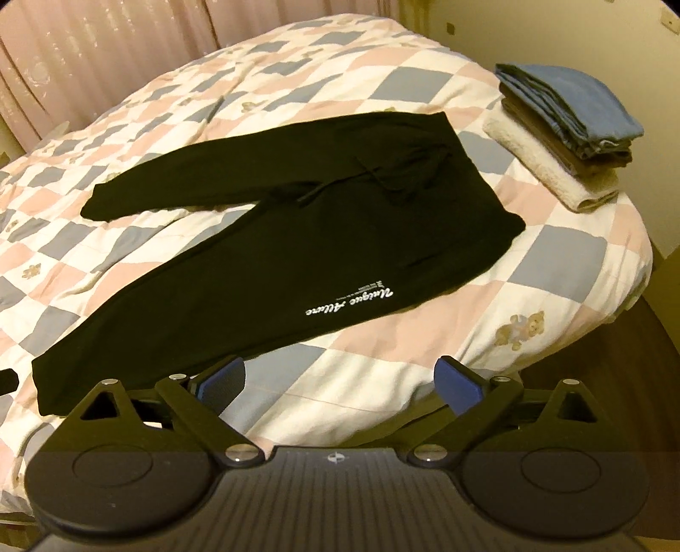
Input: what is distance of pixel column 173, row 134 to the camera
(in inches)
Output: I'd say 27.3 inches.
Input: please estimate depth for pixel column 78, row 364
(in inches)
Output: Somewhere near 15.5 inches.
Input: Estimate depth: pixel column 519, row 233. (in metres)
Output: Roughly 0.411 metres.
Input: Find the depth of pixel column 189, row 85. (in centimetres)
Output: 87.5 centimetres, roughly.
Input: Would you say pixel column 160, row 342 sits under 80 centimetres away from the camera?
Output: yes
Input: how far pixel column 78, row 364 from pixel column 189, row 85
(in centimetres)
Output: It's about 98.6 centimetres.
